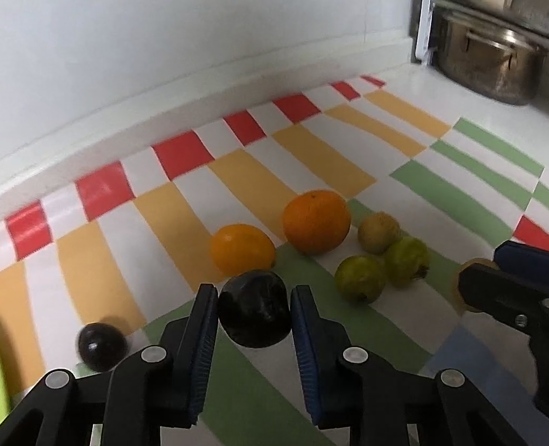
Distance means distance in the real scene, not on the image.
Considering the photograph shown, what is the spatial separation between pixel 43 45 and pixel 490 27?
52.3 cm

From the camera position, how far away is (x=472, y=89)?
40.5 cm

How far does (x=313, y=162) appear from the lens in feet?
0.889

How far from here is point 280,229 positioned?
21.9cm

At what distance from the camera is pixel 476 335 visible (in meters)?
0.156

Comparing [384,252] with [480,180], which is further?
[480,180]

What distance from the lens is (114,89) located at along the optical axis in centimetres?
22.8

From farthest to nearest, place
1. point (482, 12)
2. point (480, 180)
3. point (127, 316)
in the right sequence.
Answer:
point (482, 12) > point (480, 180) > point (127, 316)

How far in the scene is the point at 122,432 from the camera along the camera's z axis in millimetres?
50

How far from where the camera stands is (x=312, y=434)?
12.8cm

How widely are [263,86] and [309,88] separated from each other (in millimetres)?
67

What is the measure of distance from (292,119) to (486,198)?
20.1 centimetres

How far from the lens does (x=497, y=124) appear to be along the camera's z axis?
0.338 meters

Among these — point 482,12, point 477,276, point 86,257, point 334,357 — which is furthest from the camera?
point 482,12

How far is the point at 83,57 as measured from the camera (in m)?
0.194

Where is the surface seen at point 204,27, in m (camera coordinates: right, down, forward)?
(-0.060, -0.174, 0.248)

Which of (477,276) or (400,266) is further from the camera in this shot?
(400,266)

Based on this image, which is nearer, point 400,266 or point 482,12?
point 400,266

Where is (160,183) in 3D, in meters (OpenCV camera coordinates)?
(-0.094, -0.033, 0.254)

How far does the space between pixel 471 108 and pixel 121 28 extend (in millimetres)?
418

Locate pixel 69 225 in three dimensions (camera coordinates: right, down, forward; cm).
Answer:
(-16.1, 0.3, 22.0)

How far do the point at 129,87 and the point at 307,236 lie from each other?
19.2 cm

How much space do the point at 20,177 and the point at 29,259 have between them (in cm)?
6.8
